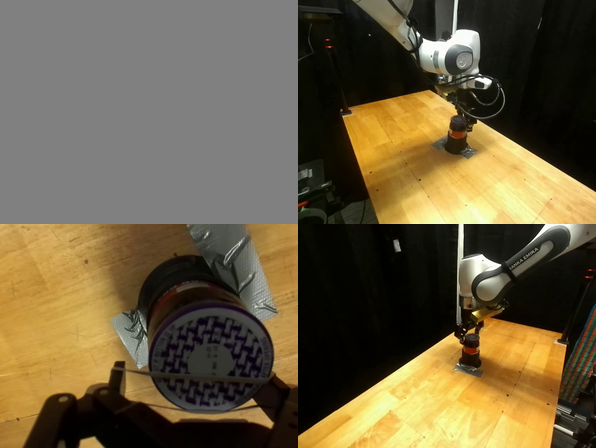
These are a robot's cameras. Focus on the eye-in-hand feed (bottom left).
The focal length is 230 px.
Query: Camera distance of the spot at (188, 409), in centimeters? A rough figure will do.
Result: Roughly 14 centimeters from the viewpoint.
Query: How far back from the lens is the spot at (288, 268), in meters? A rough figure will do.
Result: 0.23 meters, roughly.
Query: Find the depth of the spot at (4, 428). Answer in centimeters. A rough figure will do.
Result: That's 33 centimeters.
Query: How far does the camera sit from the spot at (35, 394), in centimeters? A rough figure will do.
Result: The depth is 30 centimeters.
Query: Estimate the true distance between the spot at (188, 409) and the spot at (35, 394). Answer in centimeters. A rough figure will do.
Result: I get 25 centimeters.
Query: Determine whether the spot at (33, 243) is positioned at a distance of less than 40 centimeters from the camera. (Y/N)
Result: Y.
